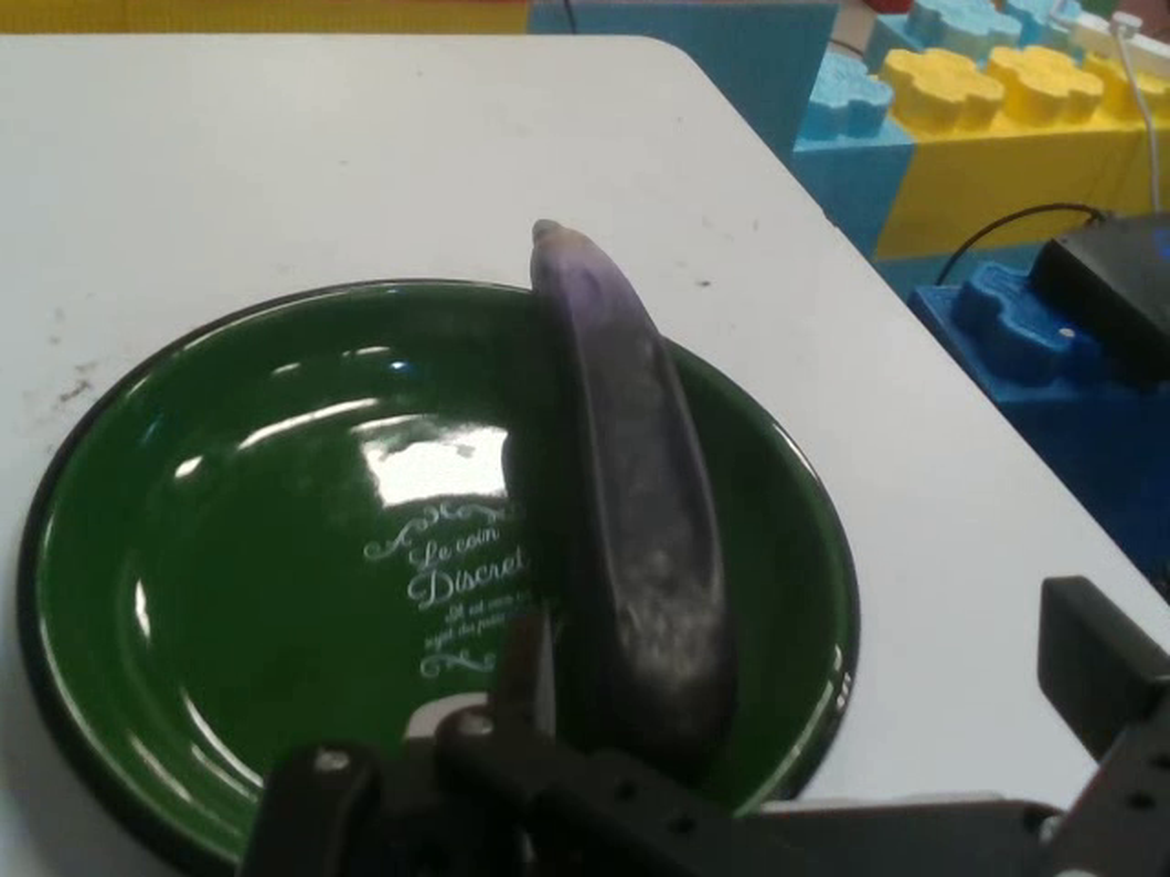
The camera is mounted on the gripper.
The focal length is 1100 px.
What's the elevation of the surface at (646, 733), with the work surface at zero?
roughly 2.8 cm

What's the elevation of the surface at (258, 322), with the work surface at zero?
roughly 3.1 cm

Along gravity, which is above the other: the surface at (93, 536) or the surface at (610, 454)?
the surface at (610, 454)

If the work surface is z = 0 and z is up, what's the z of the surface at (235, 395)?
roughly 1.7 cm

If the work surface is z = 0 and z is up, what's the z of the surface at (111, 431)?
roughly 2.9 cm

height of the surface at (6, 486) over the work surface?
roughly 0.0 cm

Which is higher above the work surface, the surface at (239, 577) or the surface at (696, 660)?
the surface at (696, 660)

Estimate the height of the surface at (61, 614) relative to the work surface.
roughly 2.8 cm

